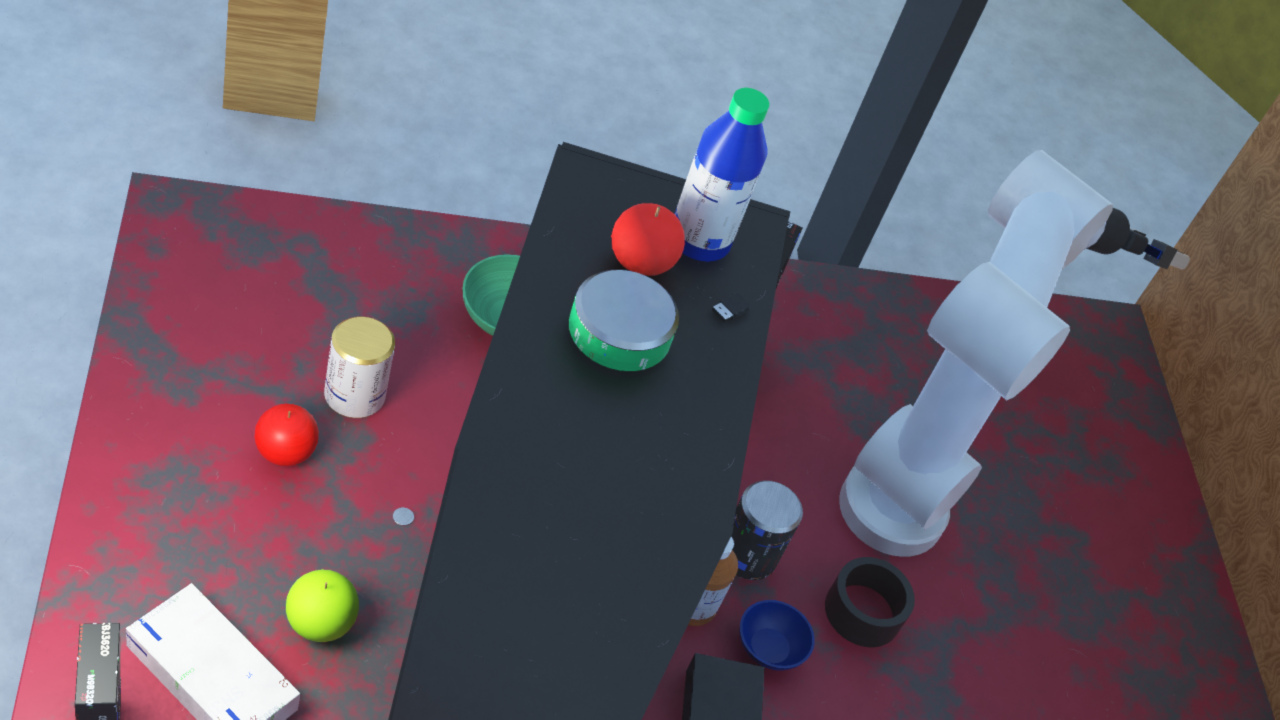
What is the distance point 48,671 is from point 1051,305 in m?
1.467

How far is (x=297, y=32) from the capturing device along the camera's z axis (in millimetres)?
3072

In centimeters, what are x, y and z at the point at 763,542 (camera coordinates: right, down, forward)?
(14.3, 21.2, 189.8)

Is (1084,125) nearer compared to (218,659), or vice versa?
(218,659)

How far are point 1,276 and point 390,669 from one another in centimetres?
142.2

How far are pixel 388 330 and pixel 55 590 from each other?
1.546 feet

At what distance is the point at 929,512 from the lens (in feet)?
6.407

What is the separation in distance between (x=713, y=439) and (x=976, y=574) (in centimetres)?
87.4

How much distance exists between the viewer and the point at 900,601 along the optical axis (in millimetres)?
1958

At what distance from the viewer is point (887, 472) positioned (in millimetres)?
1974

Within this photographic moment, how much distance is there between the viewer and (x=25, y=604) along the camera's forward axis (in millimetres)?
2446

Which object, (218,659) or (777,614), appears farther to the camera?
(777,614)

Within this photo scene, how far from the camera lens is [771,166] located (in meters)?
3.482

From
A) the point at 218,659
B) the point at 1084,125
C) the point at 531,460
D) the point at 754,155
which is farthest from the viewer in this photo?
the point at 1084,125

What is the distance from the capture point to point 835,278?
2334 millimetres

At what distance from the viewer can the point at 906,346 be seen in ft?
7.476

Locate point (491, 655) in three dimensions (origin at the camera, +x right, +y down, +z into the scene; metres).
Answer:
(-0.128, 0.255, 1.412)
